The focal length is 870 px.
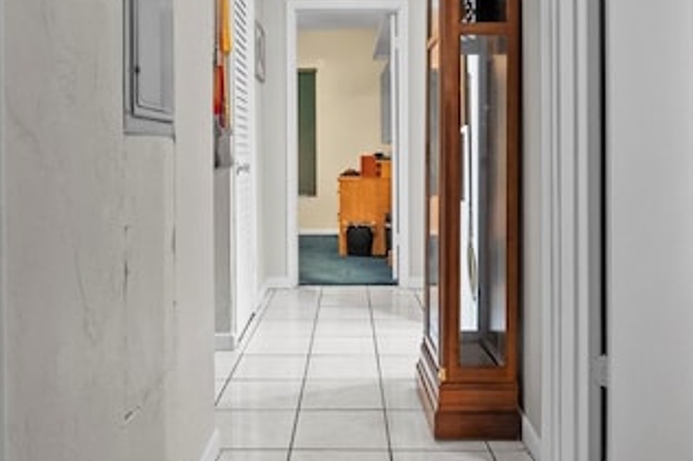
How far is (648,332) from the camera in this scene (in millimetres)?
2439

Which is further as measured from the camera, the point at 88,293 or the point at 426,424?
the point at 426,424

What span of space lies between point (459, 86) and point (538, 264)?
702 mm

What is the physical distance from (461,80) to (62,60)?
6.12ft

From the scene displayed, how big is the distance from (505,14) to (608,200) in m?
0.80

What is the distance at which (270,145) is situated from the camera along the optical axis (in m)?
6.17

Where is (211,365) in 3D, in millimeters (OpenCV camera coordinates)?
(-412, 409, 2685)

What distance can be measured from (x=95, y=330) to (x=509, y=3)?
74.7 inches

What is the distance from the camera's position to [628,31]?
238 cm

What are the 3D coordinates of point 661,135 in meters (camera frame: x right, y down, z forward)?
(0.86, -0.26, 2.40)

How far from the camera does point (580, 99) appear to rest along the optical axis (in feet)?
7.98

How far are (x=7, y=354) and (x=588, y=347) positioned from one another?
180 centimetres

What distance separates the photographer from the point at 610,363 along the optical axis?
96.8 inches

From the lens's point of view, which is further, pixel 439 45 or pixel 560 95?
pixel 439 45

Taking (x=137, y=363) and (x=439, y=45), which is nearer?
(x=137, y=363)

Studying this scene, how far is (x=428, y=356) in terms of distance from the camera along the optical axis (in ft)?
10.9

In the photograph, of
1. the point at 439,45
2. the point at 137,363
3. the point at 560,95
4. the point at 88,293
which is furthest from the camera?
the point at 439,45

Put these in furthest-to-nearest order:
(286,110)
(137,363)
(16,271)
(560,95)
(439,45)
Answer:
1. (286,110)
2. (439,45)
3. (560,95)
4. (137,363)
5. (16,271)

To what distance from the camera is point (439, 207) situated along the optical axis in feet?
9.96

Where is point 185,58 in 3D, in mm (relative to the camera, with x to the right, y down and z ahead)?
(-421, -451, 2258)

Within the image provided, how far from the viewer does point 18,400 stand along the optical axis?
1.10 m

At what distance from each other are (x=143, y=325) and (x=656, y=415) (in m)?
1.48

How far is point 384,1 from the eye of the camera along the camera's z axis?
6.13 metres
